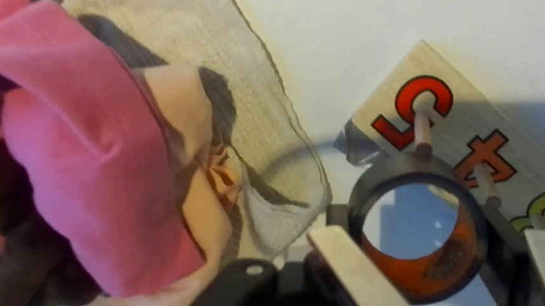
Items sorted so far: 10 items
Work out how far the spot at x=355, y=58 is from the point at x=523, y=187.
10.8 centimetres
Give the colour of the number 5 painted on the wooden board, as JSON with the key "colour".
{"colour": "red"}
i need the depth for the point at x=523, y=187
22.5 centimetres
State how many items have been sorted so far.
10 items have been sorted so far.
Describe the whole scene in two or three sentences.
Crumpled pink, peach and beige fabrics lie on the left of a white surface. On the right is a light wooden board with colourful painted numbers and upright pegs, partly hidden by a dark ring-shaped object with orange on its inside. Parts of what looks like the gripper show along the bottom edge, and shadows fall across the surface.
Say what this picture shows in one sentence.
A close-up from a robot's wrist or hand-held gripper shows a pile of pink, peach and beige cloth on a white surface, next to a wooden board with painted numbers and pegs.
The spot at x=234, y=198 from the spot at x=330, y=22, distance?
11.3 centimetres
